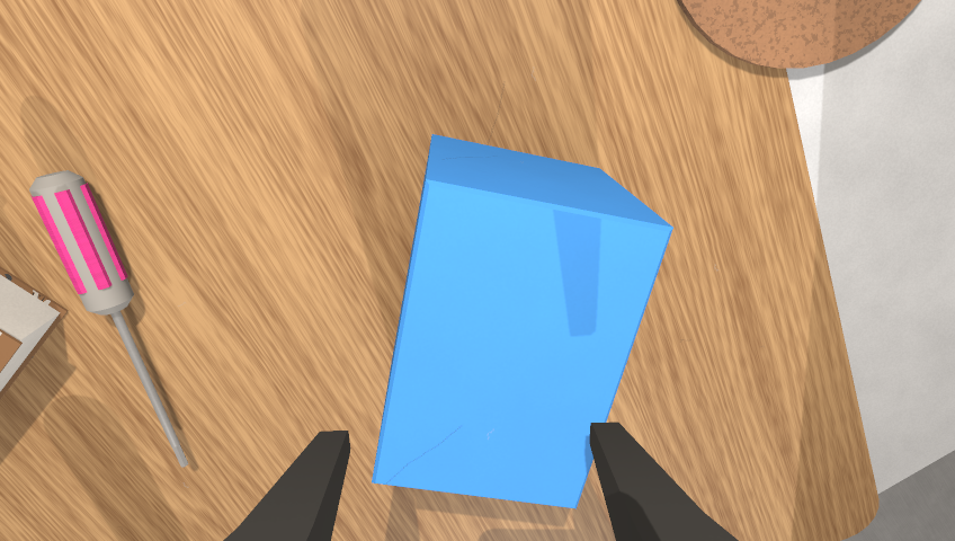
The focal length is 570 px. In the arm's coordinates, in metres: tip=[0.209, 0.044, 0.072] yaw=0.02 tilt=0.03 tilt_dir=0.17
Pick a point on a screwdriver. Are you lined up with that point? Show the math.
Screwdriver: pixel (94, 265)
Where the gripper would land: (468, 406)
Gap right in the image ≈ -0.120 m
Gap up in the image ≈ 0.022 m
Image right, in the arm's axes = (cos(yaw), sin(yaw)) = (cos(0.02), sin(0.02)) = (1.000, 0.020)
Image up, in the arm's axes = (-sin(yaw), cos(yaw)) = (-0.020, 1.000)
Move = gap right × image right + gap up × image up = -0.120 × (1.000, 0.020) + 0.022 × (-0.020, 1.000) = (-0.120, 0.020) m
Target = tip + move = (0.209, 0.044) + (-0.120, 0.020) = (0.089, 0.064) m
Length of the move = √((-0.120)² + 0.020²) = 0.122 m
Lined up (within 0.02 m)? 0.122 ≥ 0.02, so no
